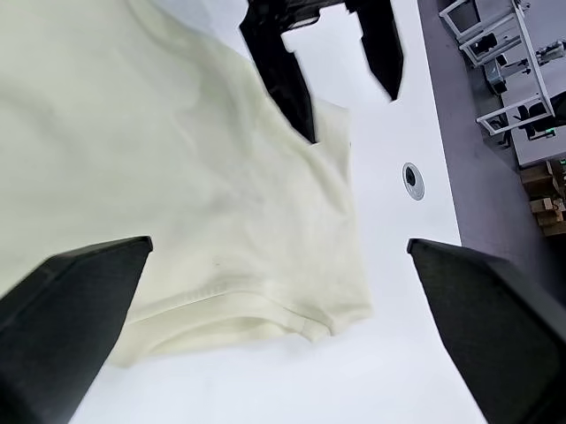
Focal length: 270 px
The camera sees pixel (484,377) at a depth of 2.5 inches.
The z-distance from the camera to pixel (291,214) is 9.3 inches.
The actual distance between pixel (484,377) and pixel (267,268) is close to 6.1 inches.
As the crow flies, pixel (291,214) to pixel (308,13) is 5.6 inches.
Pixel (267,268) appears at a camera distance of 8.2 inches.
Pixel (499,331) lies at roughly 2.3 inches from the camera.
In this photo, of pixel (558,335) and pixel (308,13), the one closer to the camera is pixel (558,335).
